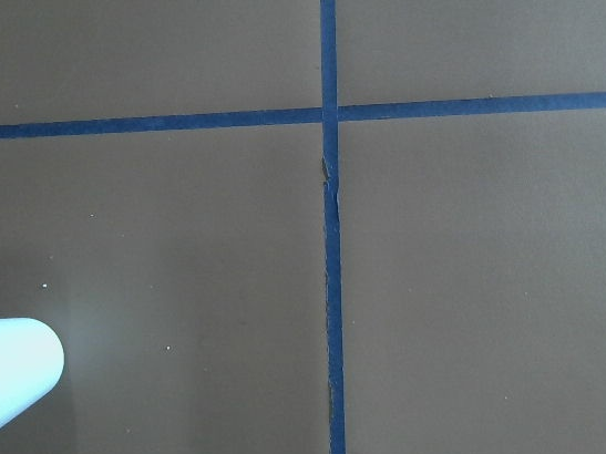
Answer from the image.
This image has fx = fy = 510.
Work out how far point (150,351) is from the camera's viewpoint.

35.8 cm.

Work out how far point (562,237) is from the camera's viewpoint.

31.9 cm.

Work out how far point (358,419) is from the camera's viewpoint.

33.8 cm.

